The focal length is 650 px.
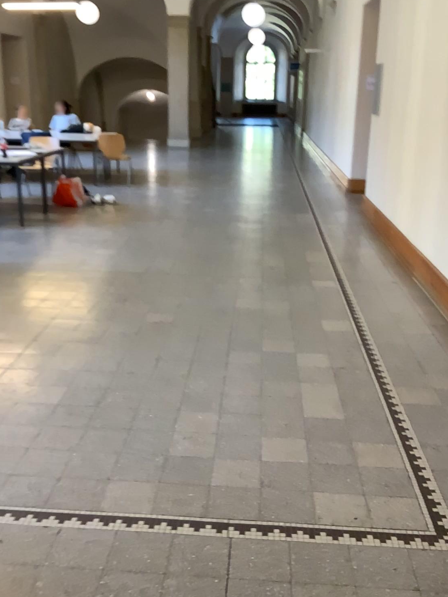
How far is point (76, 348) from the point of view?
3.85 metres

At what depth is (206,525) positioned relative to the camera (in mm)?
2350

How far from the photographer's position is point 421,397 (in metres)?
3.35

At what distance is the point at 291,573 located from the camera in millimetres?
2132

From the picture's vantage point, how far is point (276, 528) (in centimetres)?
234

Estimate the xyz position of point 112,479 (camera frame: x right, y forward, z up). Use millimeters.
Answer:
(-444, 2611, -720)

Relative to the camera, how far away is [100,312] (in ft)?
14.6

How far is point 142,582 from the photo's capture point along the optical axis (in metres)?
2.08

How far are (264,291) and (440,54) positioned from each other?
2227mm

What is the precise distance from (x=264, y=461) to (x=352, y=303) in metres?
2.18

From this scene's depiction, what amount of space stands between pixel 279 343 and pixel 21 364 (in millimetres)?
1529

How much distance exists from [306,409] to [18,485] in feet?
4.57

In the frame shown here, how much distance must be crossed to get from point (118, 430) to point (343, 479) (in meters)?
1.02

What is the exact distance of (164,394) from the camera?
11.0ft

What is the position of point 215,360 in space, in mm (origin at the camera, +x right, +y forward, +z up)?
(-48, 3751, -360)

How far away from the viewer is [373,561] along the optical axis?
2.19m

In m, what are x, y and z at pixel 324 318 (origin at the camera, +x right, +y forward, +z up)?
(0.69, 4.43, -0.14)
